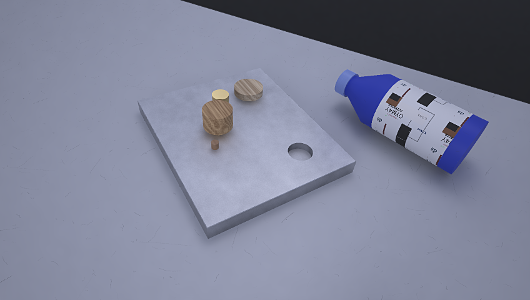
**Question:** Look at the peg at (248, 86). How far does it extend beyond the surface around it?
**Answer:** 8 millimeters

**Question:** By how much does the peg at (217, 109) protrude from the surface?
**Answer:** 22 millimeters

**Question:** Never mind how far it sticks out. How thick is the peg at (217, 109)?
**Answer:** 32 millimeters

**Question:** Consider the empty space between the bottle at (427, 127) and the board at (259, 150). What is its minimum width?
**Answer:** 47 millimeters

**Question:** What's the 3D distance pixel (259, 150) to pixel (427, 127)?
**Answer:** 168 millimeters

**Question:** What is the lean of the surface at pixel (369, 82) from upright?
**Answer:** 50°

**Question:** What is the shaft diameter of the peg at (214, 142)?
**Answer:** 8 millimeters

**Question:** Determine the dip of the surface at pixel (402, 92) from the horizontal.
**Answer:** 19°

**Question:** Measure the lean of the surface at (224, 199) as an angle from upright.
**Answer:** 90°

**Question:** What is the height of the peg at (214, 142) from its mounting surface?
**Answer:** 7 millimeters

